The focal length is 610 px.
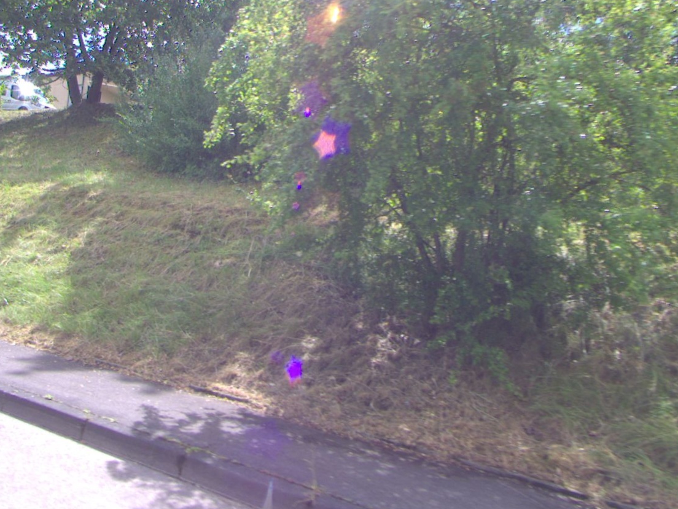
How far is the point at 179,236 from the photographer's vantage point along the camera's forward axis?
31.0 ft

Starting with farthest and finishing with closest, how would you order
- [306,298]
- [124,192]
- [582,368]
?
[124,192] → [306,298] → [582,368]

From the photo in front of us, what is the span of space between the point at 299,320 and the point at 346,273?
2.78ft

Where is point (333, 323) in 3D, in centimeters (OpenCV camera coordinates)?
(-8, 77, 707)

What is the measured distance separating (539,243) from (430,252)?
1.08 meters

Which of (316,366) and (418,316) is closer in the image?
(316,366)

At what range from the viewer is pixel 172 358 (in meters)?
6.70

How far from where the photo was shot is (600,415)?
210 inches

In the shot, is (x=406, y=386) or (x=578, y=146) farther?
(x=406, y=386)

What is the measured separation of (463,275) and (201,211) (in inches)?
201

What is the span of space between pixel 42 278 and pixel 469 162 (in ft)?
21.2

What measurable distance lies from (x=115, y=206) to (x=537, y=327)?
302 inches

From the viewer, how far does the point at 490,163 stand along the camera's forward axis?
570cm

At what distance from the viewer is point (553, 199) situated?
17.9ft

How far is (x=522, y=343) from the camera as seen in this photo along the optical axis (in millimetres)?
6309

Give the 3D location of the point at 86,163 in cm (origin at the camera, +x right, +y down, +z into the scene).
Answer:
(-646, -225, 1507)

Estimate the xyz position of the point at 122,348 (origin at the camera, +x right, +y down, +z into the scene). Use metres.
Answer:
(-2.55, 1.07, 6.91)

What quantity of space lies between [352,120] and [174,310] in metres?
3.88

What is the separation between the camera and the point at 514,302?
634 cm

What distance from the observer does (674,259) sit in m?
5.55

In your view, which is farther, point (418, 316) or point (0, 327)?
point (0, 327)

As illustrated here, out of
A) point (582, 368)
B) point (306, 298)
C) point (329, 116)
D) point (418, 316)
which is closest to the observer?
point (329, 116)

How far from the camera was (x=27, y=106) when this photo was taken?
96.9ft
